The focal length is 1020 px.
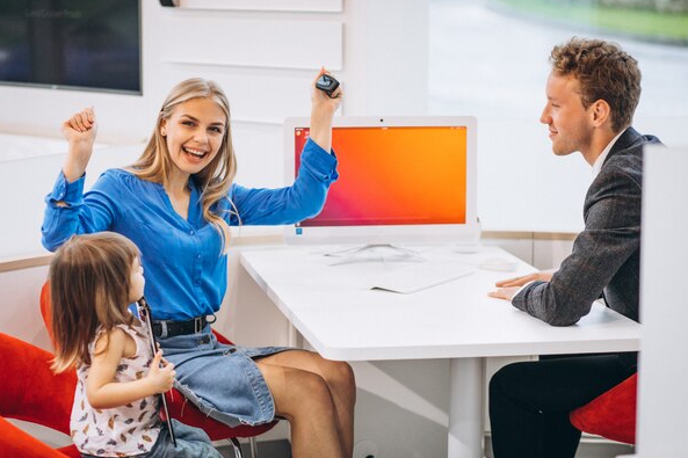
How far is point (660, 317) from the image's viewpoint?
1319 mm

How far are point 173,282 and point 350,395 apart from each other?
0.52 meters

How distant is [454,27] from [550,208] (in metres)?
10.4

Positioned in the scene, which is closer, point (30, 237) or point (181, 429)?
point (181, 429)

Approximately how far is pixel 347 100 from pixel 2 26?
3.06 metres

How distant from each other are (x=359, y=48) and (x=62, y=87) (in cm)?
249

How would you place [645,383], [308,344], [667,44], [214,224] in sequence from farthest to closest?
[667,44], [308,344], [214,224], [645,383]

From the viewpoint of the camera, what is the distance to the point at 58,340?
2.00m

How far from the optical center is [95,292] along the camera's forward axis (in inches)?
78.8

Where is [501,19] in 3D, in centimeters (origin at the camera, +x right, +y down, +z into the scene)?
(218, -290, 1412)

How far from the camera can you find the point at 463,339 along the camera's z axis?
2.20 meters

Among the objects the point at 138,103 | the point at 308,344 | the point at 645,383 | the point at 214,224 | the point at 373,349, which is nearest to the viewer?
the point at 645,383

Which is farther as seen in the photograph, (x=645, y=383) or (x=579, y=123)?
(x=579, y=123)

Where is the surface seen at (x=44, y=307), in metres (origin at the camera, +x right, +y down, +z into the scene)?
(-0.73, 0.19, 2.48)

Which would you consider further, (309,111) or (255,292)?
(309,111)

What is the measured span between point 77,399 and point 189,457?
0.26 m

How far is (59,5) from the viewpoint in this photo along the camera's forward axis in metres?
6.02

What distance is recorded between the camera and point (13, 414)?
88.5 inches

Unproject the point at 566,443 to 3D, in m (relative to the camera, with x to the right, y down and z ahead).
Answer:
(0.55, 0.53, 2.53)

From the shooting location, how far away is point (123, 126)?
18.3 feet

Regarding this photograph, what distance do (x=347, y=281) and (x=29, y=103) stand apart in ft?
12.9

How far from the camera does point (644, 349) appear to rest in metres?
1.31

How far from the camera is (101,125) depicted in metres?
5.69
